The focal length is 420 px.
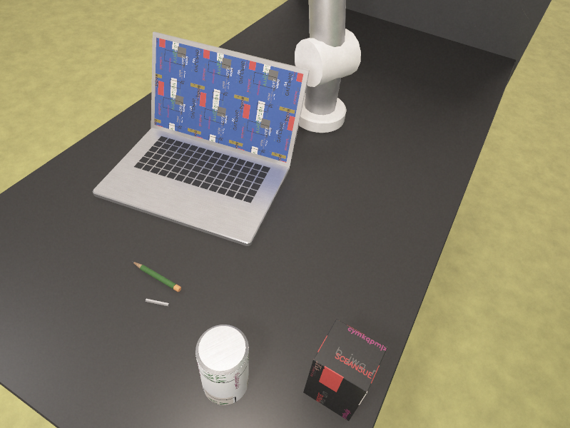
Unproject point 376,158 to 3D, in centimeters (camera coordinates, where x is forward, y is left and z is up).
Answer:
(96.9, -21.1, 13.0)

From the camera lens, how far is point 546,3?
1202mm

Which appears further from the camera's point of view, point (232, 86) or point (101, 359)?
point (232, 86)

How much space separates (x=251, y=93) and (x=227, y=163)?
15.6cm

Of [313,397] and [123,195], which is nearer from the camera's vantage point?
[313,397]

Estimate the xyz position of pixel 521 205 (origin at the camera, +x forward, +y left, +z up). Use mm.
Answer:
(1792, -1012, 39)

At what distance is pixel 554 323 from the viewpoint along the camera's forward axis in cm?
142.4

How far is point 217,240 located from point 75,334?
0.275 m

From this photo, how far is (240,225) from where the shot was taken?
795mm

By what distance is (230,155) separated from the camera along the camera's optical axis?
3.022 feet

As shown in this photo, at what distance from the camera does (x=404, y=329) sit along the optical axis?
68.9 cm

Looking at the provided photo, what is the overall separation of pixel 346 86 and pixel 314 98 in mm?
224

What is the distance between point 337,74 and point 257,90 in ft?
0.634

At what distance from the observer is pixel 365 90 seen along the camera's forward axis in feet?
3.783

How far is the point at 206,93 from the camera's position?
0.888m

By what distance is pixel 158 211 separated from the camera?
802 mm

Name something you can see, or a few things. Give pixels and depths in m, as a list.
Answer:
- can (223,364): 0.508 m
- box (344,369): 0.514 m
- laptop (212,139): 0.933 m
- pen (158,277): 0.711 m

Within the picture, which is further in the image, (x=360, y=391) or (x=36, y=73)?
(x=36, y=73)
